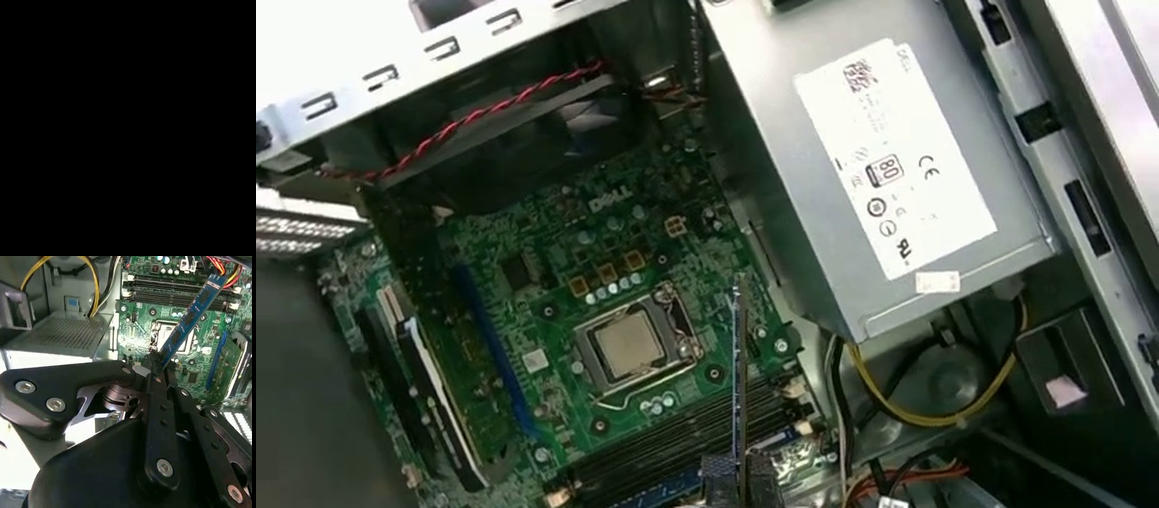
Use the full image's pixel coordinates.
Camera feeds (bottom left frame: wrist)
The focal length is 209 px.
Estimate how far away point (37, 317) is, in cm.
28.0
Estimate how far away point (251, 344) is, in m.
0.260
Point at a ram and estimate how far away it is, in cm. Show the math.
Position in the image: (191, 316)
Opposite edges: (163, 360), (220, 275)
Apparent size = sqrt((220 - 163)^2 + (360 - 275)^2) = 102 px
Actual size ≈ 6.8 cm
Distance from the camera = focal length * actual size / apparent size = 209 * 6.8 / 102 = 13.9 cm
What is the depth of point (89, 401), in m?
0.097
